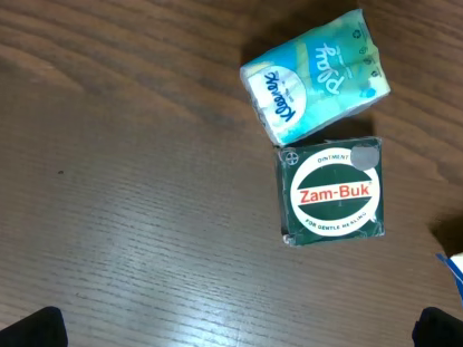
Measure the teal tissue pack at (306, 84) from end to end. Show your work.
Physical size ≈ 7.6 cm
Edges: (256, 108), (377, 51)
Size in pixels = √((377 − 256)² + (108 − 51)²) = 134 px
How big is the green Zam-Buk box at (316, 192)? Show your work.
Physical size ≈ 6.4 cm
Edges: (279, 196), (382, 186)
Size in pixels = √((382 − 279)² + (196 − 186)²) = 103 px
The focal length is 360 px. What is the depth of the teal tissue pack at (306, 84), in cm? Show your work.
Distance from the camera = focal length × physical size / size in pixels = 360 × 7.6 / 134 = 20.4 cm
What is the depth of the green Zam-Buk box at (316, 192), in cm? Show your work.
Distance from the camera = focal length × physical size / size in pixels = 360 × 6.4 / 103 = 22.4 cm
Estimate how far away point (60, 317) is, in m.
0.097
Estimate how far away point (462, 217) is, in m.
0.256
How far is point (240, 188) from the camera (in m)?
0.246
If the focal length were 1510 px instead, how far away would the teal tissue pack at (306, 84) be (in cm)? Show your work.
Distance from the camera = focal length × physical size / size in pixels = 1510 × 7.6 / 134 = 85.6 cm
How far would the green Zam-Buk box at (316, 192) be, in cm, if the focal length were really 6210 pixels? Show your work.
Distance from the camera = focal length × physical size / size in pixels = 6210 × 6.4 / 103 = 385.9 cm
